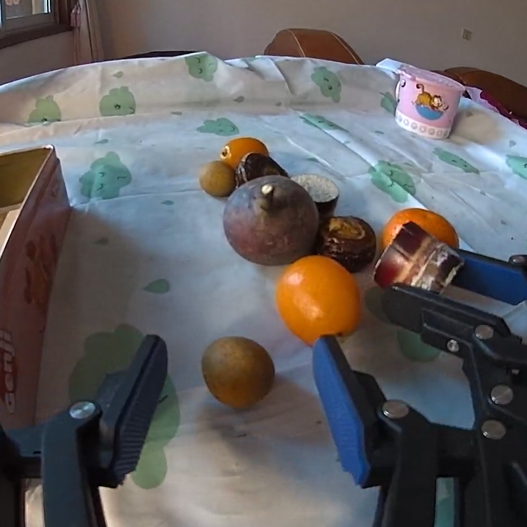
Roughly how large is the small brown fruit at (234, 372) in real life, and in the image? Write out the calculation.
Real size ≈ 2.5 cm
Endpoints: (209, 392), (265, 349)
Size in pixels = sqrt((265 - 209)^2 + (392 - 349)^2) = 71 px
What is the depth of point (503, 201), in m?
0.28
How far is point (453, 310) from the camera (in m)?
0.11
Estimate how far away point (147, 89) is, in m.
0.38
